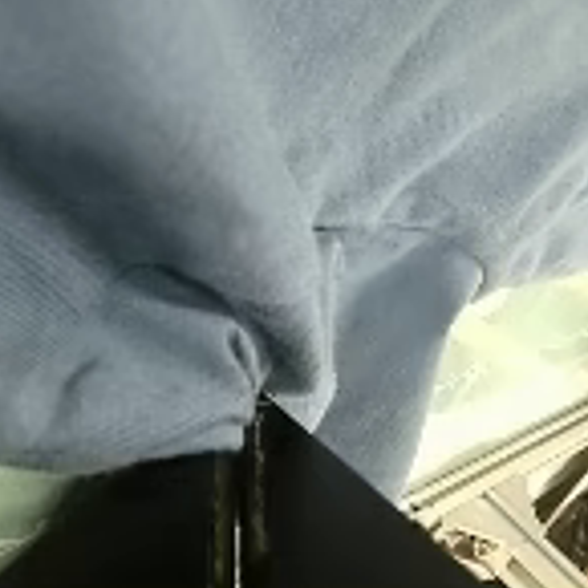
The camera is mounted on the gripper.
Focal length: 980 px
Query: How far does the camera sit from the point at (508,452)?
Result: 47.1 cm
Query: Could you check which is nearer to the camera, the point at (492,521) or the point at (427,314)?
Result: The point at (427,314)
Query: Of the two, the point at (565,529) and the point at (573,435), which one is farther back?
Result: The point at (565,529)
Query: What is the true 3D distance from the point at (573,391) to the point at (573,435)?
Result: 4.8 cm
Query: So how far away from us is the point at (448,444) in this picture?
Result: 40.0 cm
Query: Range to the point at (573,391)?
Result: 49.5 cm
